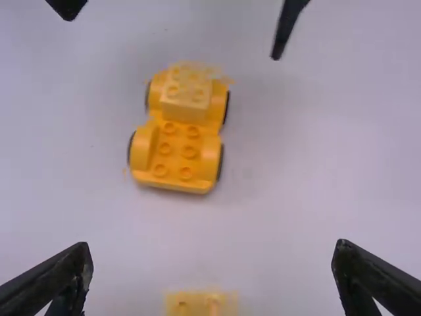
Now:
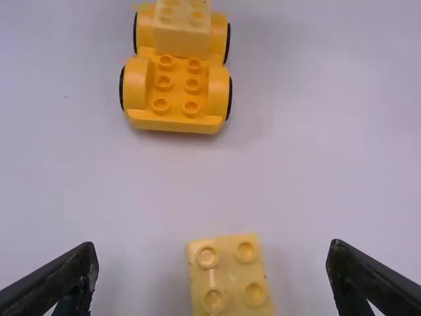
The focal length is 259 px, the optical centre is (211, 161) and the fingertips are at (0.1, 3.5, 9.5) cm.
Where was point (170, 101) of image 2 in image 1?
[168, 166]
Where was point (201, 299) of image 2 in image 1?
out of view
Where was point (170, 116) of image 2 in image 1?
[167, 179]
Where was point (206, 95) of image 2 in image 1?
[200, 162]
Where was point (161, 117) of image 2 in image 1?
[160, 179]
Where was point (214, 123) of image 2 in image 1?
[204, 187]
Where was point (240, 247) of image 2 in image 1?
[209, 303]
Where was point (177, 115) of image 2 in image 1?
[174, 179]
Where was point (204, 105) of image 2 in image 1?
[196, 170]
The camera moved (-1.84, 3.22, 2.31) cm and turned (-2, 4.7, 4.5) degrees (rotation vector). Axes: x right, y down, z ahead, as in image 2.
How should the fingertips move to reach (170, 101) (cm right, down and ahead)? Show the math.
Same point in image 1: (168, 166)
Lens distortion: small
Corrected for the turn = (168, 166) rotated by (2, -4.7, -4.5) degrees = (146, 161)
Parallax in y = 161 - 101 = 60 px
Pixels from centre = 161 - 161 = 0 px
Depth = (focal length * move down - pixels from centre * move ahead) / parallax = (259 * 3.22 - 0 * 2.31) / 60 = (833.98 - 0) / 60 = 833.98 / 60 = 13.9 cm
Right of the camera = (x - centre x) * depth / focal length = (170 - 211) * 13.9 / 259 = -2.2 cm
Down from the camera = (y - centre y) * depth / focal length = (101 - 161) * 13.9 / 259 = -3.2 cm
Offset = (right, down, depth) - fingertips = (-2.2, -3.2, 13.9) - (0.1, 3.5, 9.5) = (-2.3, -6.7, 4.4) cm
Between the fingers? no
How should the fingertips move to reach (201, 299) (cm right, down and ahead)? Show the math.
Same point in image 1: out of view, so can't triangulate
Depth ≈ 10.0 cm
Right of the camera = (x - centre x) * depth / focal length = (201 - 211) * 10.0 / 259 = -0.4 cm
Down from the camera = (y - centre y) * depth / focal length = (299 - 161) * 10.0 / 259 = 5.3 cm
Offset = (right, down, depth) - fingertips = (-0.4, 5.3, 10.0) - (0.1, 3.5, 9.5) = (-0.5, 1.8, 0.5) cm
Between the fingers? no
